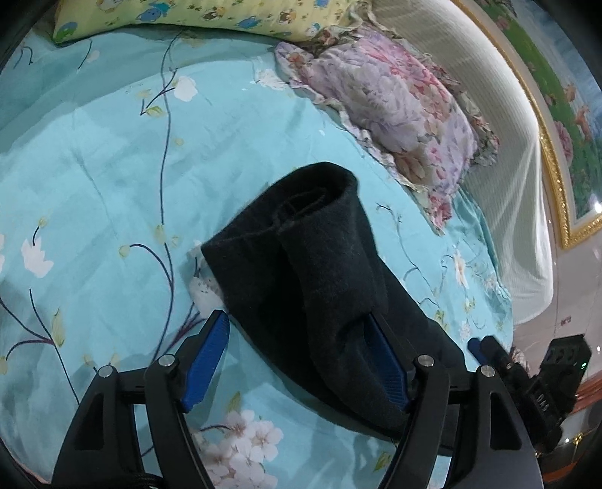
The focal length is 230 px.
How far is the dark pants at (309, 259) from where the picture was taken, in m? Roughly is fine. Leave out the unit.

0.11

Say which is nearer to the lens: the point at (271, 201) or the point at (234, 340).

point at (234, 340)

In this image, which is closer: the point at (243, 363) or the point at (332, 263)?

point at (332, 263)

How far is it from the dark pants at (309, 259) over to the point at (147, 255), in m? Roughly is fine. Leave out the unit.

0.10

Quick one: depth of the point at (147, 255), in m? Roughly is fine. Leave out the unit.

0.12

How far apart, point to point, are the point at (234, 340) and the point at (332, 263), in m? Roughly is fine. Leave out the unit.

0.08

